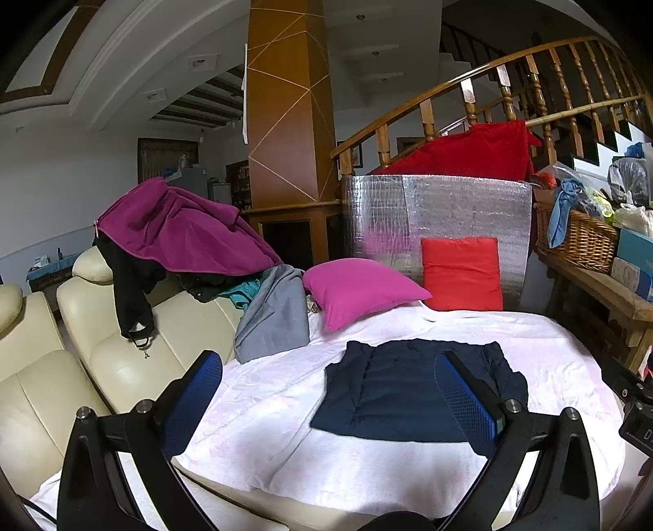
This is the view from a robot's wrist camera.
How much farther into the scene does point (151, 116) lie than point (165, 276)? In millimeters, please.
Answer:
~1774 millimetres
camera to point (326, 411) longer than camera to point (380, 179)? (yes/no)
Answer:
no
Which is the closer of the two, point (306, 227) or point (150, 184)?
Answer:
point (150, 184)
